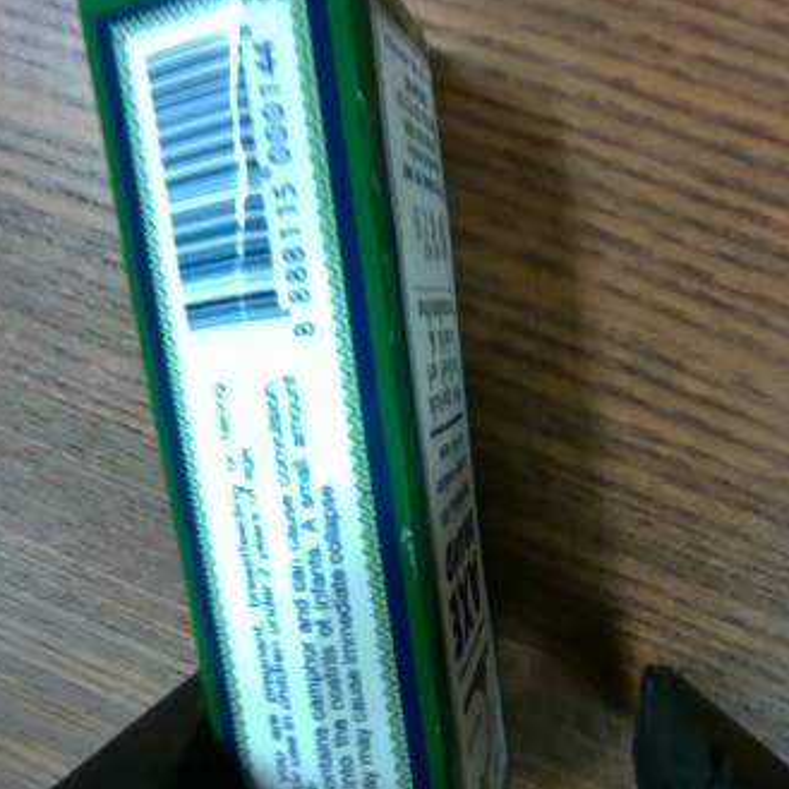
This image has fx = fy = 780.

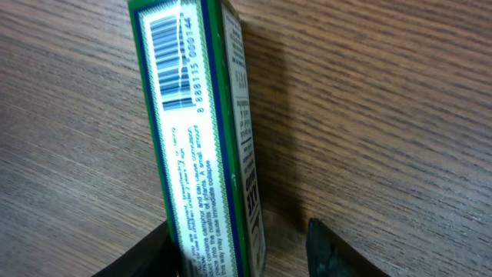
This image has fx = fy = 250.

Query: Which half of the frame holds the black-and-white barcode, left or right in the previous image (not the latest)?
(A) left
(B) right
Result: (A)
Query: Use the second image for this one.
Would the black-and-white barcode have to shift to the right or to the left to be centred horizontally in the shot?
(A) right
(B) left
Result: (A)
